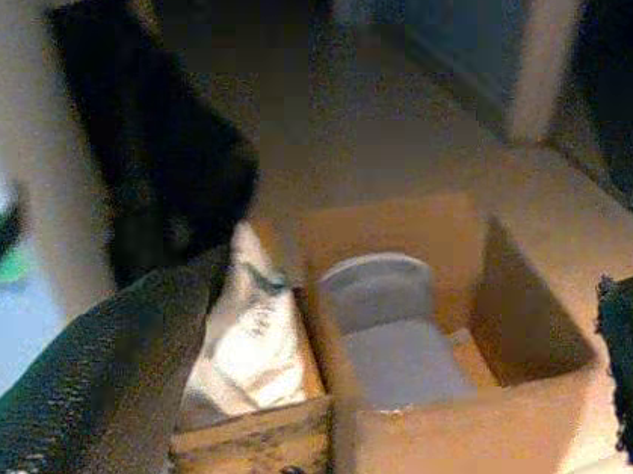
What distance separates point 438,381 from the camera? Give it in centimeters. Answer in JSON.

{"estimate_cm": 87.3}

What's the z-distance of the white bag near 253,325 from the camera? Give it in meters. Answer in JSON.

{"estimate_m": 0.761}

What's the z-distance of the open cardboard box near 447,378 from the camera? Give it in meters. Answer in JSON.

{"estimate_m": 0.875}

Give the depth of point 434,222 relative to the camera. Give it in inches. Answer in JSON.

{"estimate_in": 37.0}

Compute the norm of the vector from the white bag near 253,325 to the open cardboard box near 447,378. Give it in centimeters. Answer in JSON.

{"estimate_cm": 30.6}

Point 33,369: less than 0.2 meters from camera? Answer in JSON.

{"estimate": true}

